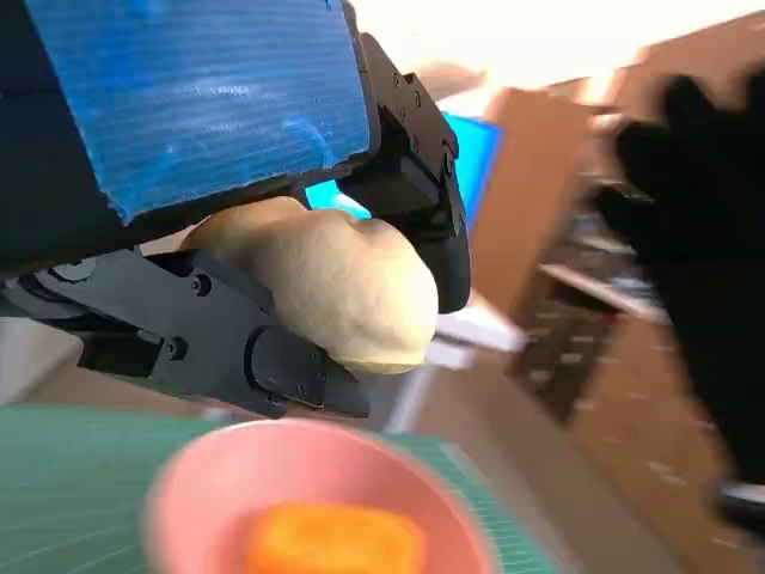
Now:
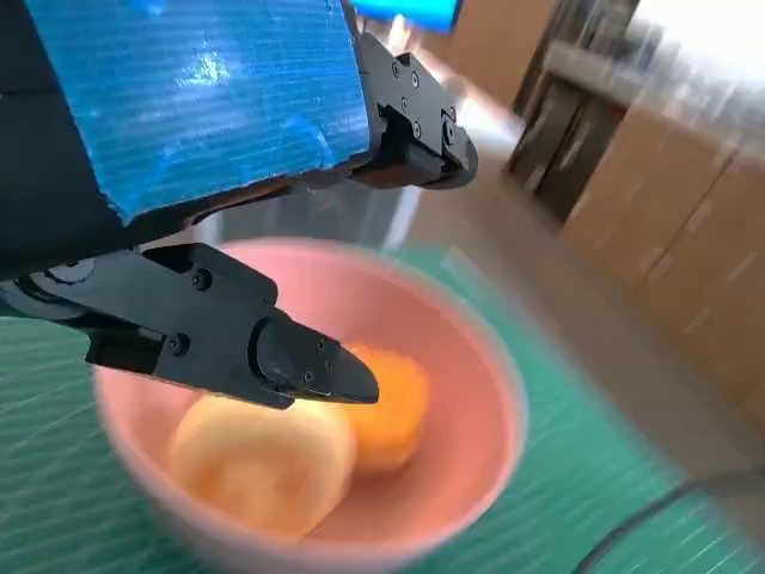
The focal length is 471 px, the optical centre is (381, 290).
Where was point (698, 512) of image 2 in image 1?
out of view
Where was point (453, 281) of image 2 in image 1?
[448, 466]
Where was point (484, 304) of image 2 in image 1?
[477, 490]
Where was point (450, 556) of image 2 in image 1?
out of view
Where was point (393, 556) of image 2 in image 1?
out of view
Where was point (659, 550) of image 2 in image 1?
out of view
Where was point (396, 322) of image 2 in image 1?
[390, 494]
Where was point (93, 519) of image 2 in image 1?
out of view
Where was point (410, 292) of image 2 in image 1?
[404, 466]
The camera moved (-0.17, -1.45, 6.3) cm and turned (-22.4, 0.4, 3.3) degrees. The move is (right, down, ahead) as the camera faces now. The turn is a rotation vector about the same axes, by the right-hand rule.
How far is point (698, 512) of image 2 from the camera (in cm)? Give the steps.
Match in image 1: out of view, so can't triangulate
Depth ≈ 36.7 cm
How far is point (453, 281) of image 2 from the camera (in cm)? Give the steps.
Match in image 1: (448, 466)
Lens distortion: small
With the camera's turn undone = (448, 466) rotated by (22.4, -0.4, -3.3) degrees = (445, 271)
Shift in y = 271 - 281 = -10 px
Pixels from centre = 271 - 290 = -19 px
Depth = (focal length * move down - pixels from centre * move ahead) / shift = (471 * (-1.45) - (-19) * 6.3) / (-10) = (-682.95 - (-119.7)) / (-10) = -563.25 / (-10) = 56.3 cm
